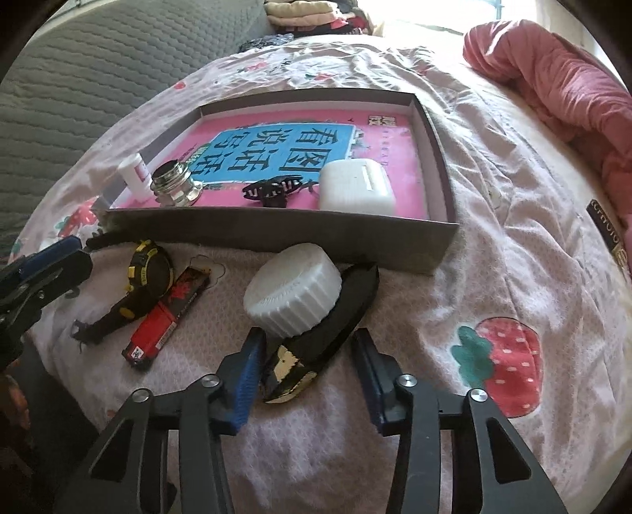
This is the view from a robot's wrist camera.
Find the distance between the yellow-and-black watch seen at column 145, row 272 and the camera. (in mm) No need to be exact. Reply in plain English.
The distance from the camera to the yellow-and-black watch seen at column 145, row 272 comes out to 128 mm.
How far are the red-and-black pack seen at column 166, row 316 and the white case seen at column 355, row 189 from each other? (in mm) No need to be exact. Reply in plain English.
Measured in 3D, the distance from the red-and-black pack seen at column 166, row 316 to the white case seen at column 355, row 189 is 135 mm.
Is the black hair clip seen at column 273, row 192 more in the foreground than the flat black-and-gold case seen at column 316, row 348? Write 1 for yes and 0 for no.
0
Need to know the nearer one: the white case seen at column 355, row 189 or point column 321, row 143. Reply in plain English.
Depth-wise, of the white case seen at column 355, row 189 and point column 321, row 143, the nearer is the white case seen at column 355, row 189.
